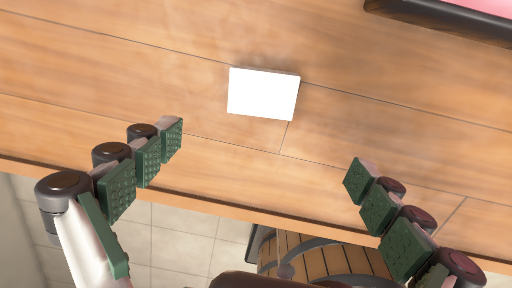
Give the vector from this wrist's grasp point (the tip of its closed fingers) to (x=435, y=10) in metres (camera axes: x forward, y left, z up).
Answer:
(0.038, -0.147, 0.120)

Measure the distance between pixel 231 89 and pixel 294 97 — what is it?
0.272 ft

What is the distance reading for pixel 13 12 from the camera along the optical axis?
0.29 metres

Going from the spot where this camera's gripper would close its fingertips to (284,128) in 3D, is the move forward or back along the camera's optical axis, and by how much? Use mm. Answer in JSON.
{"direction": "forward", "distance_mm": 187}

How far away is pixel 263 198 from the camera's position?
40.0 centimetres

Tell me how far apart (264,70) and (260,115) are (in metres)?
0.06

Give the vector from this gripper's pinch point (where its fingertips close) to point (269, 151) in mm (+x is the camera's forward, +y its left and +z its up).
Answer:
(207, -15, -7)

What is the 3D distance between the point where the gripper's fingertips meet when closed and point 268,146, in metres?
0.20

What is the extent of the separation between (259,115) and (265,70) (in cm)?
5.9

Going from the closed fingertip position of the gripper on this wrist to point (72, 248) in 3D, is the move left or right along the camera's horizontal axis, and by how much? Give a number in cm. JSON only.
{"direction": "left", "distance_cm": 5.9}

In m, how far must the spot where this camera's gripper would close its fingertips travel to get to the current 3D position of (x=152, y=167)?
0.07

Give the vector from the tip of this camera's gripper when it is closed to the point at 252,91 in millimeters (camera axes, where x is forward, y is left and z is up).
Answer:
(135, 12, 74)

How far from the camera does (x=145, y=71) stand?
310 millimetres

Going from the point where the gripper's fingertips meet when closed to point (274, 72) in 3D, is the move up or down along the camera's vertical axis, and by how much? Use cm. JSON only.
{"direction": "up", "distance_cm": 9.6}

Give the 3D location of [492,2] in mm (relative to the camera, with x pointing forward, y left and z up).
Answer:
(243, -264, 158)

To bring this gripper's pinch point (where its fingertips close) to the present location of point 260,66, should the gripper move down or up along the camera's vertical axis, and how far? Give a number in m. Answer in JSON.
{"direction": "up", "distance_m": 0.111}

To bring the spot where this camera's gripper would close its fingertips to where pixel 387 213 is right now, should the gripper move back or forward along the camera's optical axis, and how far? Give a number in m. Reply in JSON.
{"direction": "back", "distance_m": 0.043}

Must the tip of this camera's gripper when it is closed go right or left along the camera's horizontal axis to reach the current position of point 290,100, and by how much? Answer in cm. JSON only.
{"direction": "right", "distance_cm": 3.8}

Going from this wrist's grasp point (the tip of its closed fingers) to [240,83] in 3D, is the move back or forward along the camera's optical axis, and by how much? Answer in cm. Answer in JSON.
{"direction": "forward", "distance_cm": 13.1}

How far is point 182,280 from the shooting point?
1.76 metres
